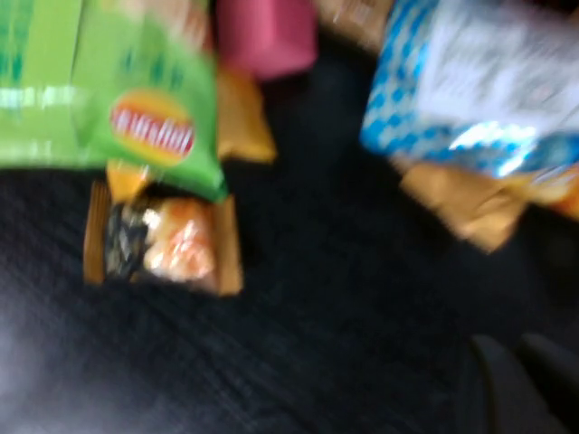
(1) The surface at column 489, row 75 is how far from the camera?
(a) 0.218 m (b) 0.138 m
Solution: (a)
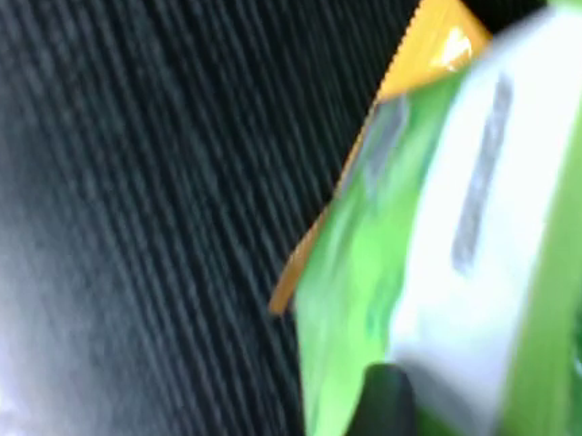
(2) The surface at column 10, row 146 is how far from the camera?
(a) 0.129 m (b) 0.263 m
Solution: (b)
